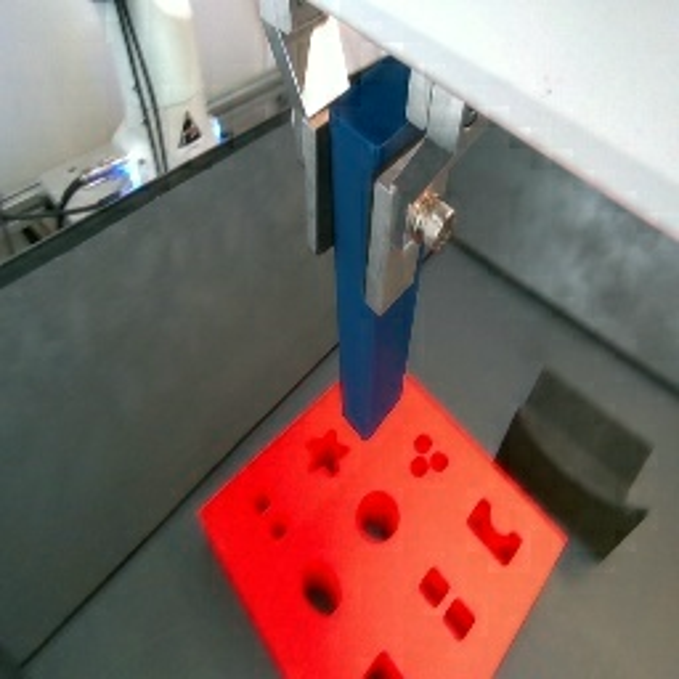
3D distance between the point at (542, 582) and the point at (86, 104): 87.1 cm.
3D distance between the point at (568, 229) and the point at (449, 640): 45.7 cm.
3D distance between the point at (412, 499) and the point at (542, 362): 26.9 cm.
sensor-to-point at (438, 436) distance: 41.1 cm.
